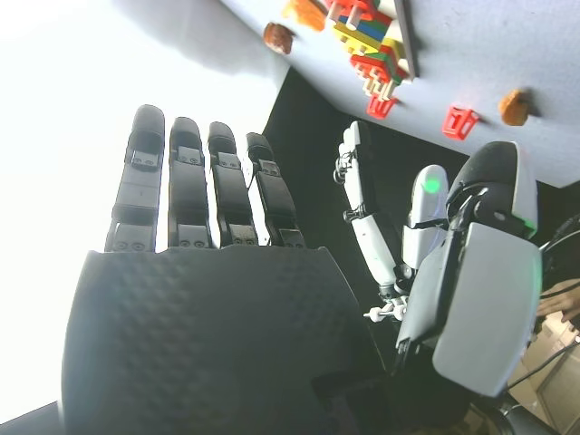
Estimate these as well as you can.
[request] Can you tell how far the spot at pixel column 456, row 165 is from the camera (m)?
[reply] 0.740
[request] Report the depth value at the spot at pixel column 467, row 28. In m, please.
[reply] 0.262
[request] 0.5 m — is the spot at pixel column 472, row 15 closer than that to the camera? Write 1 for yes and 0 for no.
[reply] 1
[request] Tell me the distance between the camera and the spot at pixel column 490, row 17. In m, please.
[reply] 0.237
